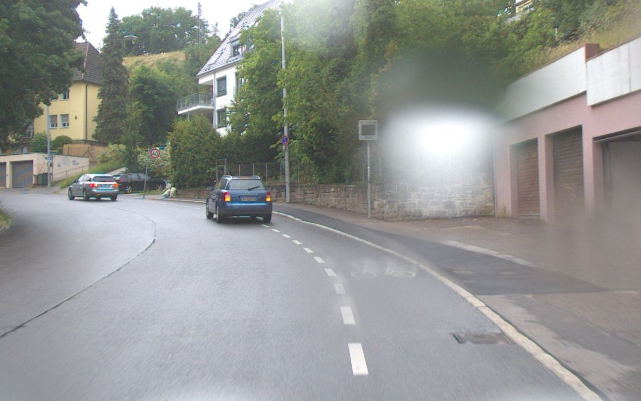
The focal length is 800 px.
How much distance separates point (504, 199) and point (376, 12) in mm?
7980

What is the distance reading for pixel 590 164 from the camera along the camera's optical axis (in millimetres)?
18711

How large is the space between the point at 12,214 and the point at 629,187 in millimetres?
22839

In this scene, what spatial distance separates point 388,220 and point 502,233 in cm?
728

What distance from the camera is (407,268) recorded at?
13201 millimetres

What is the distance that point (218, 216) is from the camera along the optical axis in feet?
91.0

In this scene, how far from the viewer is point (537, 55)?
77.4 feet

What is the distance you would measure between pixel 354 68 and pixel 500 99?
6645 millimetres

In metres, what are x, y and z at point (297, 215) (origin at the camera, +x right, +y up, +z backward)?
(-0.77, -0.49, -27.89)

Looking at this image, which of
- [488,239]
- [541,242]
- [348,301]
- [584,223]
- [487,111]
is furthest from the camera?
[487,111]

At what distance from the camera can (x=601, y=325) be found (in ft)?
25.5

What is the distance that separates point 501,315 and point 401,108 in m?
18.4

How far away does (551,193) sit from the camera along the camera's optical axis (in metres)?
21.5

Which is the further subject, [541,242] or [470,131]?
[470,131]

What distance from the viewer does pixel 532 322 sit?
8.05 m

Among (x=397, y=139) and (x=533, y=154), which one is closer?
(x=533, y=154)

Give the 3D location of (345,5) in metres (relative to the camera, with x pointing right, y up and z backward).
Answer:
(1.01, 7.56, -32.35)

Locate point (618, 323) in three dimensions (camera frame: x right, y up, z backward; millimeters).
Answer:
(3003, -1179, -7962)

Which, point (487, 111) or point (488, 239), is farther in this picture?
point (487, 111)

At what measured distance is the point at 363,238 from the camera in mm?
19112

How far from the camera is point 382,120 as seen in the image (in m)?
26.9

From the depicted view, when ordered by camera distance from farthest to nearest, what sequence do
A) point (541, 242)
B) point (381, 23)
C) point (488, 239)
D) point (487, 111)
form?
point (381, 23)
point (487, 111)
point (488, 239)
point (541, 242)

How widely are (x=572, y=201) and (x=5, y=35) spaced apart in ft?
52.5
